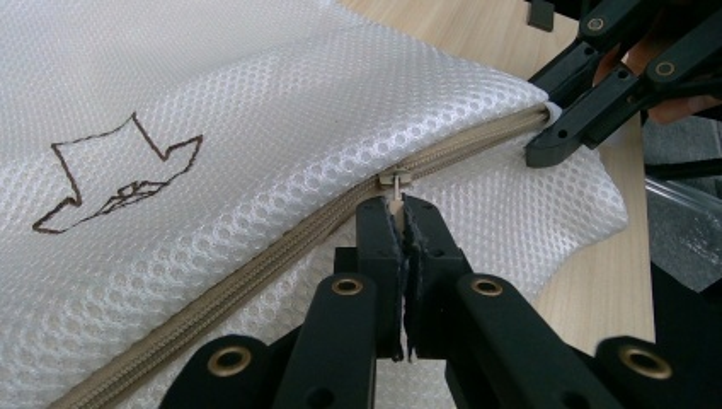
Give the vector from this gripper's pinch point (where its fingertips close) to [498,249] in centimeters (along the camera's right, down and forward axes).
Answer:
(3.7, 0.8, 1.1)

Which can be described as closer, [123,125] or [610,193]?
[610,193]

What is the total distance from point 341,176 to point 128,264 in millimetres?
53

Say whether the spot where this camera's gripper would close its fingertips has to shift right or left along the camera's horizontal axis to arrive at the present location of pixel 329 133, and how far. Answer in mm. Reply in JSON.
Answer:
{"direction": "left", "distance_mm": 18}

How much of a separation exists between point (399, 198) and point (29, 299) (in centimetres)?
9.2

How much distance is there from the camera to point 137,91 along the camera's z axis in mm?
178

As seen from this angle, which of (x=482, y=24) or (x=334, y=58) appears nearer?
(x=334, y=58)

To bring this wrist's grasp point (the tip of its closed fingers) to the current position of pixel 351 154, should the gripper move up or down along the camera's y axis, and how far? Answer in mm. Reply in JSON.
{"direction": "up", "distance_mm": 20}

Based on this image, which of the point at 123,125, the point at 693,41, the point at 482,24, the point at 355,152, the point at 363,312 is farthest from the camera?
the point at 482,24

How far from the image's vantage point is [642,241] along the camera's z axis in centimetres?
19.2

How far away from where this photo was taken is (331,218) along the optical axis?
97mm

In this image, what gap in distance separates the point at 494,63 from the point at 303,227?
0.745 ft

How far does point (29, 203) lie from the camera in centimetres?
12.4

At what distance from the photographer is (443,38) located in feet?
0.879

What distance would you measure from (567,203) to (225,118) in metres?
0.133

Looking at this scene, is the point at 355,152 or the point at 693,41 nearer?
the point at 355,152

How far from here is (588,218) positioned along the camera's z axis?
0.143 meters

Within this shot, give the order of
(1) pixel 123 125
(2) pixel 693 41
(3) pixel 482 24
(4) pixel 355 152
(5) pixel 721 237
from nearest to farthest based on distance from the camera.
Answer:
(4) pixel 355 152 → (2) pixel 693 41 → (1) pixel 123 125 → (3) pixel 482 24 → (5) pixel 721 237

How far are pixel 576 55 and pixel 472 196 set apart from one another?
0.080 metres

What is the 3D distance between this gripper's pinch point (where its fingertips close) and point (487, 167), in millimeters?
36

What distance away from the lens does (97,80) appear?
0.184 metres

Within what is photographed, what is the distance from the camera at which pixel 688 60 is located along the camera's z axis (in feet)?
0.397

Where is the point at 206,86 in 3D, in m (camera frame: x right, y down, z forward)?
(-0.065, -0.050, 0.154)

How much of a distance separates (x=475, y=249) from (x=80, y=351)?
0.108m

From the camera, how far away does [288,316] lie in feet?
0.322

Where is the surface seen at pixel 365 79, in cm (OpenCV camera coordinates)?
(0.1, -4.3, 12.7)

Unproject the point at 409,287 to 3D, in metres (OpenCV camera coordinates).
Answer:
(0.010, 0.018, 0.080)
